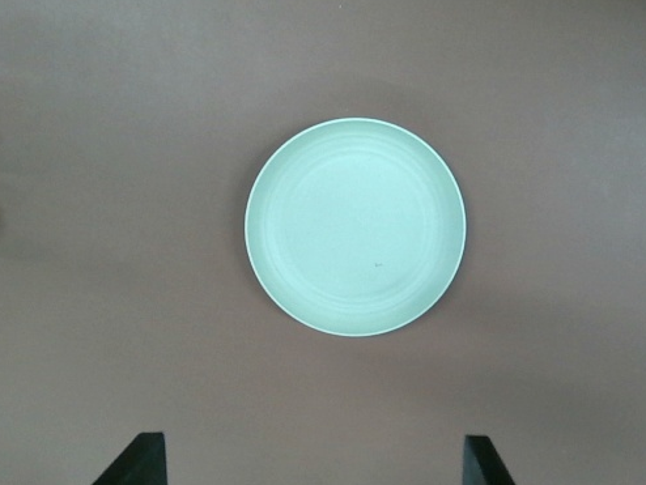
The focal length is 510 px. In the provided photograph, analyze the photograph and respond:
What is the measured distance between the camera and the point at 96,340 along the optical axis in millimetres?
581

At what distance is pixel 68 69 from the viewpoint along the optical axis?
0.534m

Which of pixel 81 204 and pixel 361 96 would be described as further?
pixel 81 204

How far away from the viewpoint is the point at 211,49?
52.0 cm

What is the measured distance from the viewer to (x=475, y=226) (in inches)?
20.91

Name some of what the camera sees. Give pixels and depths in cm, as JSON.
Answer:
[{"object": "green plate", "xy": [355, 228], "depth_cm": 53.2}]

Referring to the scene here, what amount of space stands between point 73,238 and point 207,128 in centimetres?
19.1

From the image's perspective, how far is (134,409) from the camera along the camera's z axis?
592mm

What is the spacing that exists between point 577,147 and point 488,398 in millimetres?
291

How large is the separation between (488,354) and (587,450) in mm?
171

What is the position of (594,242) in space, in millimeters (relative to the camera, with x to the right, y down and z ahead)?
(291, 0, 525)

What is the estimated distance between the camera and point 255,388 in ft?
1.895

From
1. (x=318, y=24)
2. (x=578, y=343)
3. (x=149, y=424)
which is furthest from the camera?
(x=149, y=424)

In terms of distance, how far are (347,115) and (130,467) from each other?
1.451 feet

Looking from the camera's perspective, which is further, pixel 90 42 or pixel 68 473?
pixel 68 473

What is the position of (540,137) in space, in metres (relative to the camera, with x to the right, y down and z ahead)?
(0.225, -0.108, 0.512)

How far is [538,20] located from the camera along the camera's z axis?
19.47 inches

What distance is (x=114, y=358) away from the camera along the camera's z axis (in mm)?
583
